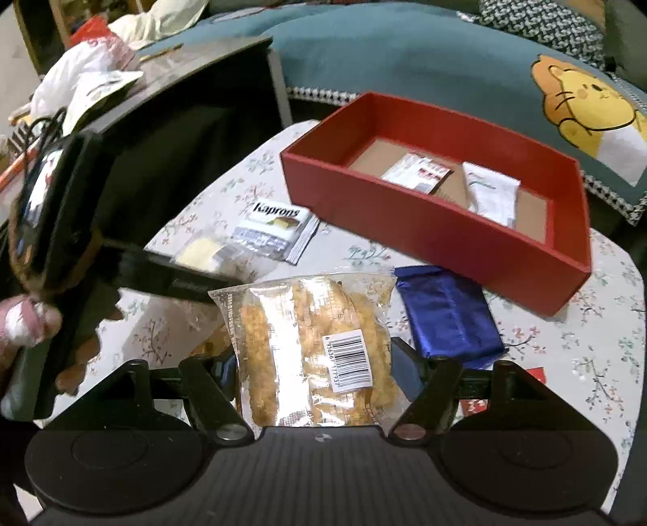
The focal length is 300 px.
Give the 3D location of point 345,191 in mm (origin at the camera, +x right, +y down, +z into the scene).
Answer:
(19, -71, 253)

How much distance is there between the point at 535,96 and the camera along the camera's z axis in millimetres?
288

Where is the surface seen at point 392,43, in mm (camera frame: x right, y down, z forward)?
(105, -348, 354)

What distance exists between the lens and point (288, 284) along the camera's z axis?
13.8 centimetres

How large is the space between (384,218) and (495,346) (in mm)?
141

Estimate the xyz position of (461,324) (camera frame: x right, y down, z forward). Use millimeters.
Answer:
(107, 40, 215)

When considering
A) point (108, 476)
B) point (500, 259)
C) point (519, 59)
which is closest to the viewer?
point (108, 476)

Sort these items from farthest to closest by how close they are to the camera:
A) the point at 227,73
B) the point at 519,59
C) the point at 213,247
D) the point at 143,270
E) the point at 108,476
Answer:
1. the point at 227,73
2. the point at 519,59
3. the point at 213,247
4. the point at 143,270
5. the point at 108,476

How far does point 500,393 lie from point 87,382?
352mm

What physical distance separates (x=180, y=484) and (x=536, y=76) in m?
0.504

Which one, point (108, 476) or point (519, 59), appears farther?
point (519, 59)

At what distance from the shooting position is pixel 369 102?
34.7 centimetres

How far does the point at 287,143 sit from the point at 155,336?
31.2 centimetres

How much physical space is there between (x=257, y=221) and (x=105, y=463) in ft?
0.905

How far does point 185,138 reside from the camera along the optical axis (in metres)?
0.436

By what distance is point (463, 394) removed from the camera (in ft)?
0.267

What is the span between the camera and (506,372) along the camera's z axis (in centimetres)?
7.6

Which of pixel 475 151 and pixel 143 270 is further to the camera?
pixel 475 151

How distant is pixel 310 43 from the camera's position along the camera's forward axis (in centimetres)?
41.0

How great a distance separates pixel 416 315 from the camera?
0.741 ft

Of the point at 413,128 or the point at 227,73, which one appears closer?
the point at 413,128

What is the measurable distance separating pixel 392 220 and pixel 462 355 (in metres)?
0.124

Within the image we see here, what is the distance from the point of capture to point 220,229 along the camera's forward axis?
324 mm
